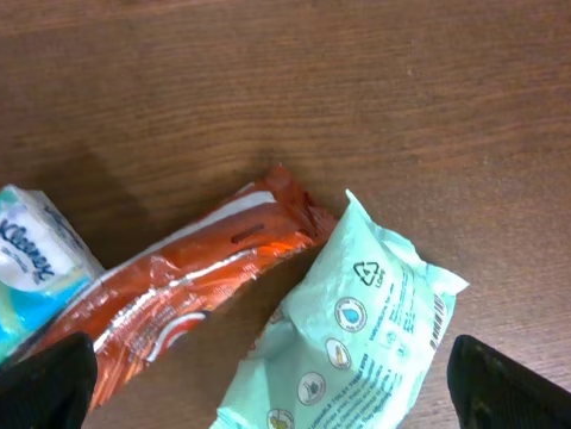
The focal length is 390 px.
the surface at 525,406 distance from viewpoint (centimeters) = 7.0
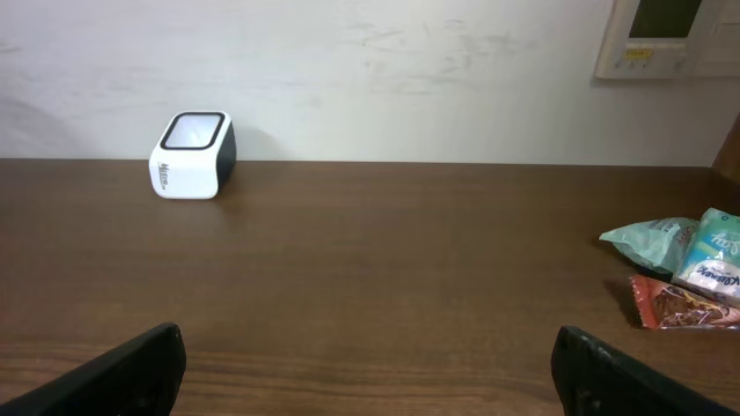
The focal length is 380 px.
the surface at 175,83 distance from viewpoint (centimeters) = 57.5
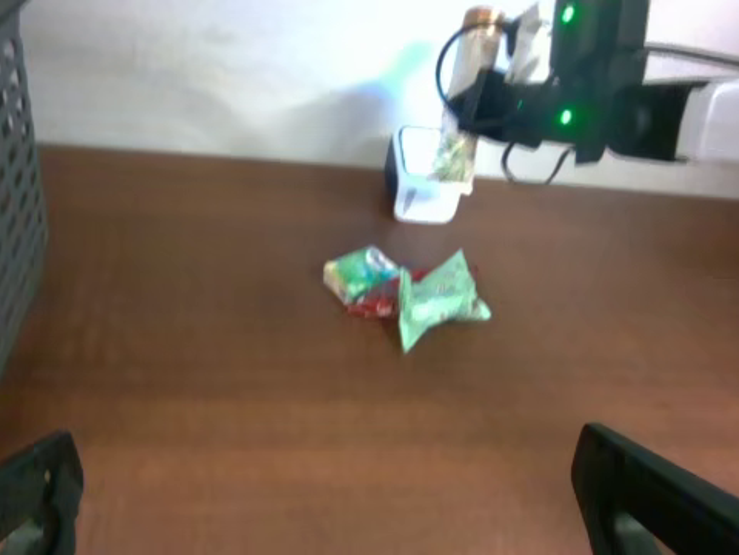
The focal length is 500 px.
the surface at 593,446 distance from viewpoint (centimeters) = 8.9
